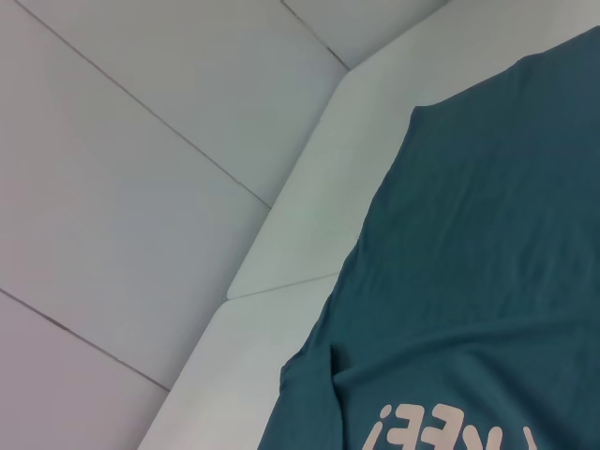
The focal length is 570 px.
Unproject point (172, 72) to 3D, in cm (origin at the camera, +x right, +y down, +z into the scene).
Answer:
(-23.9, -28.0, 102.9)

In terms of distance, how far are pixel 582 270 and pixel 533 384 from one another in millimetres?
94

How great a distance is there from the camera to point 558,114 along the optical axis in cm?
56.1

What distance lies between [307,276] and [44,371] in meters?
0.42

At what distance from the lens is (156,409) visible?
3.077ft

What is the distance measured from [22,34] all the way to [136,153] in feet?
0.81

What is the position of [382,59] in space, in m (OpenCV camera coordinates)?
(0.154, -0.335, 1.135)

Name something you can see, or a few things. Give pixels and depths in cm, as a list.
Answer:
- shirt [470,282]: 50.6 cm
- tiled floor [142,141]: 98.1 cm

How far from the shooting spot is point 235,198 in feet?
3.50

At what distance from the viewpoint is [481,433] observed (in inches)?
15.60

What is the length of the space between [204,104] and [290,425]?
66.6 centimetres

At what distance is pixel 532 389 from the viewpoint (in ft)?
1.26

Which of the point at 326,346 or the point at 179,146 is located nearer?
the point at 326,346

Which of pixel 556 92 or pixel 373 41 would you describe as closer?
pixel 556 92

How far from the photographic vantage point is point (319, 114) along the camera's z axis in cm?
119.8

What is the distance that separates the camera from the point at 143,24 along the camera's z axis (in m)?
1.01

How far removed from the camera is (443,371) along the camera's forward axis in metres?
0.46

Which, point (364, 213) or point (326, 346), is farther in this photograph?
point (364, 213)
